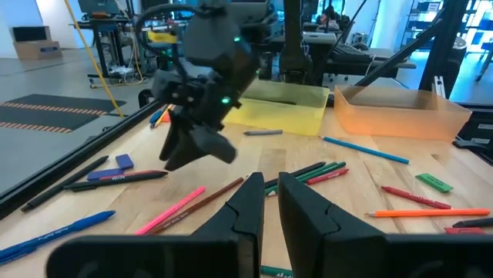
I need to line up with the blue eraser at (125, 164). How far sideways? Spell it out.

Twenty-two centimetres to the left

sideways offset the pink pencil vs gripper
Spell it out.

Eleven centimetres to the left

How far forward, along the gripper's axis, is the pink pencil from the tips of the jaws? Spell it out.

Seventeen centimetres

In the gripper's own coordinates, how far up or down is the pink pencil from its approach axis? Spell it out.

Fourteen centimetres down

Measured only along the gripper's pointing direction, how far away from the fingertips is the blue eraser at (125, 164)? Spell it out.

Twenty-eight centimetres

